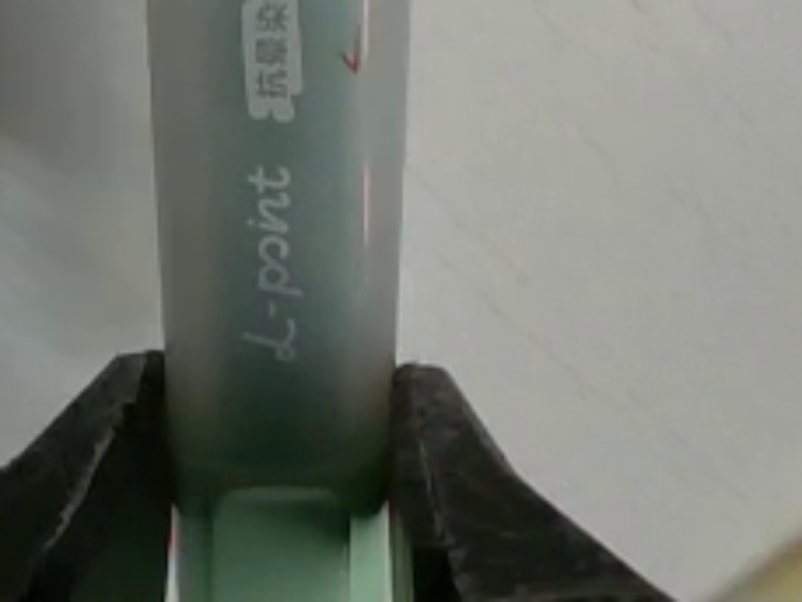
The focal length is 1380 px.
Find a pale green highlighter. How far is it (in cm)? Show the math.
Pixel: (274, 257)
Edges: (159, 239), (400, 239)
Apparent size = 400 - 159 = 241 px
Physical size ~ 2.2 cm
Depth = focal length * physical size / apparent size = 1380 * 2.2 / 241 = 12.6 cm
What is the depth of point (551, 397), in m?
0.230
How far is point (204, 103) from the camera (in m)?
0.119
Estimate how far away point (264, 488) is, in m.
0.137
